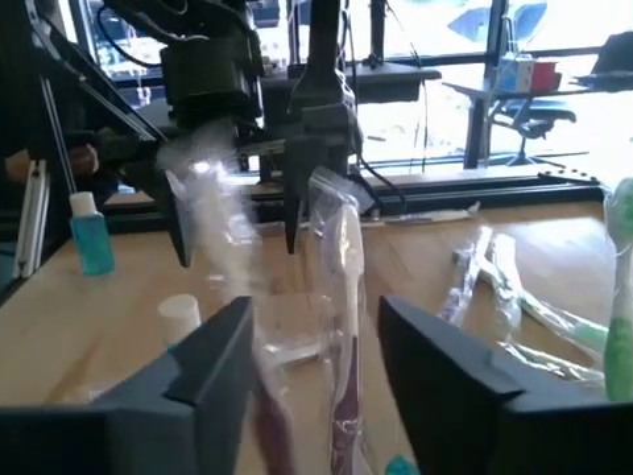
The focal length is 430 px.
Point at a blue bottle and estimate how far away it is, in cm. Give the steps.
Location: (90, 230)
Edge pixels: (81, 193), (99, 274)
Size in the image = sqrt((99 - 81)**2 + (274 - 193)**2) = 83 px
Physical size ~ 8.9 cm
Depth = focal length * physical size / size in the image = 430 * 8.9 / 83 = 46.1 cm
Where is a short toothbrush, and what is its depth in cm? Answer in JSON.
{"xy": [629, 219], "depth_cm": 18.5}
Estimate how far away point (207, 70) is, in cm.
29.8
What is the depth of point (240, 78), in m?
0.31
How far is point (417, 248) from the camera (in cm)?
47.4
